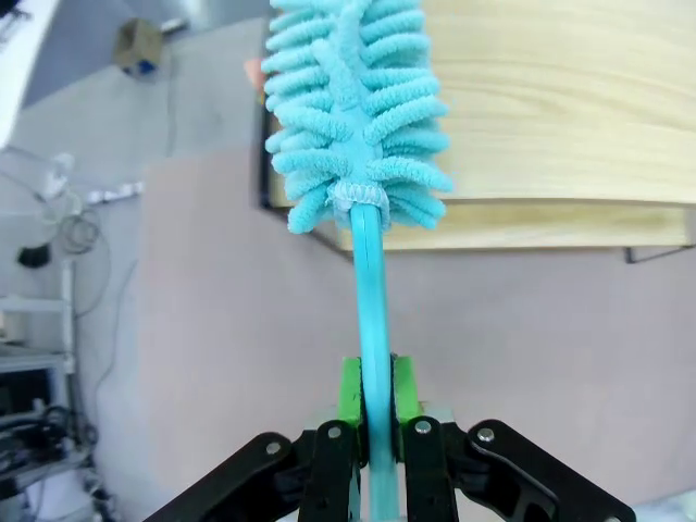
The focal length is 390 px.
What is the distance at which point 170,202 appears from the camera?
2.049 ft

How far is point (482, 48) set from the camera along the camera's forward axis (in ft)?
0.686

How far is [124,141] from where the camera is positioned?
1.684 metres

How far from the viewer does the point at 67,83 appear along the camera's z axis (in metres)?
1.831

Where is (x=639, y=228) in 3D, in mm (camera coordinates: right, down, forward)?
(309, -41, 343)

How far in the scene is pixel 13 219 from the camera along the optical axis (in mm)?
1689

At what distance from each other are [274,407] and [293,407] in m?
0.030

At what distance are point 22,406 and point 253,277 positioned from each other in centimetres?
161.0

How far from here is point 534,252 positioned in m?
0.517

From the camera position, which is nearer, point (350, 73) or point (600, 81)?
point (350, 73)

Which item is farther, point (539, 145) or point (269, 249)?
point (269, 249)

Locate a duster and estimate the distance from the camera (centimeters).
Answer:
(351, 102), 12.3 centimeters

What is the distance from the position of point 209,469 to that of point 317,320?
325 mm

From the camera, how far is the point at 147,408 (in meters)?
0.604

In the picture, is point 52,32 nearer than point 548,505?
No

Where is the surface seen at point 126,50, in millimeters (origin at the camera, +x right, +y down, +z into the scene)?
(-1138, -1097, 1553)

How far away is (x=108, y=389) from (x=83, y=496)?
617 millimetres

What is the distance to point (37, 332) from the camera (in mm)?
1539
